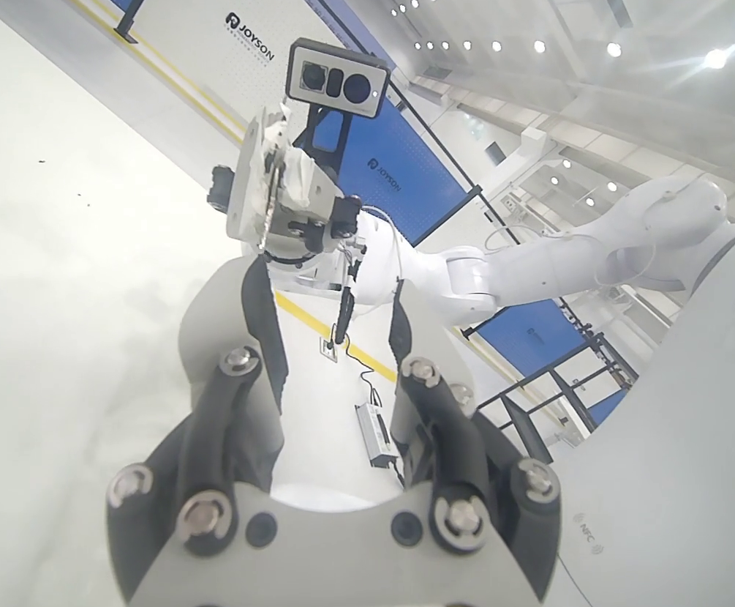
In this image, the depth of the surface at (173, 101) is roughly 93.8 inches.
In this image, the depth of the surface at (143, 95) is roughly 82.6 inches.
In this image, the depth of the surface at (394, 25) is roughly 274.0 inches.
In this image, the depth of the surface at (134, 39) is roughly 90.4 inches.
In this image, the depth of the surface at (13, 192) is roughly 11.6 inches.
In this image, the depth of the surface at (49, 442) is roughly 8.6 inches.
